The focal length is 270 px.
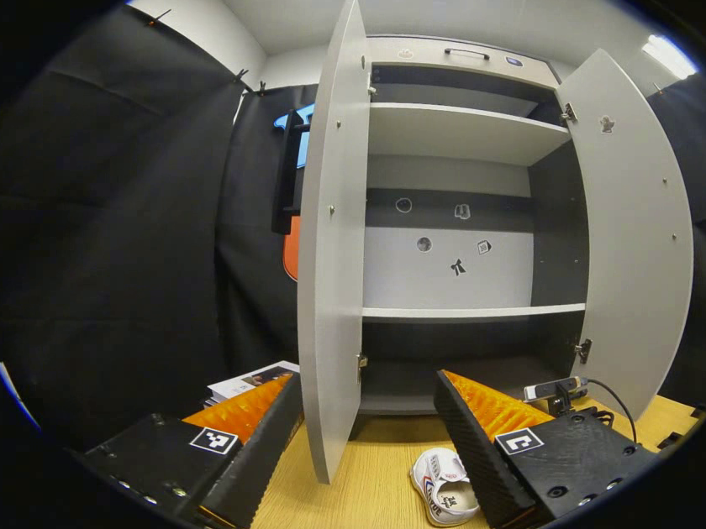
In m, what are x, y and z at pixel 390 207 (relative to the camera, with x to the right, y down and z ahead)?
(0.098, -0.171, 0.693)

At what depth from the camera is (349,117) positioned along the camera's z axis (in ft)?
0.88

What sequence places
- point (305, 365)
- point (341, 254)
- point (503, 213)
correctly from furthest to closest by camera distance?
point (503, 213) > point (341, 254) > point (305, 365)

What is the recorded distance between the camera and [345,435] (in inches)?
10.43

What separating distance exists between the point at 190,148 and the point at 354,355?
87.4cm

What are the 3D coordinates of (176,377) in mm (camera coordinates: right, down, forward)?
(-571, 405, 650)

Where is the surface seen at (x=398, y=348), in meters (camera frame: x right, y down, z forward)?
(0.114, 0.248, 0.654)

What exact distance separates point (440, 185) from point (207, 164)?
76.5 centimetres

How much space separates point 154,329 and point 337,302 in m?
0.70

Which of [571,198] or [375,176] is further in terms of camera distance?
[375,176]

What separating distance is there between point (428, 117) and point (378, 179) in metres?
0.26

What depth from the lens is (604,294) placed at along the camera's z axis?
30.9 cm

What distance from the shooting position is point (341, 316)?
0.901 ft

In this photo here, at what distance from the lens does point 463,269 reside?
665 millimetres

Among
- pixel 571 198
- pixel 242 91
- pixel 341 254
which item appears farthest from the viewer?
pixel 242 91

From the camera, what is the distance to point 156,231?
63.0 cm

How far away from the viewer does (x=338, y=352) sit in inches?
10.17

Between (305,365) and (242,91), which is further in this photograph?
(242,91)

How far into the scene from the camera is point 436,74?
451 millimetres

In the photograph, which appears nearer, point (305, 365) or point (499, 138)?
point (305, 365)

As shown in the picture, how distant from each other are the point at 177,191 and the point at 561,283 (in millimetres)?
1088

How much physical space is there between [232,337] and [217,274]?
0.26 metres

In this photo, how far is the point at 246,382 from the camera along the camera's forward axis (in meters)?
0.50
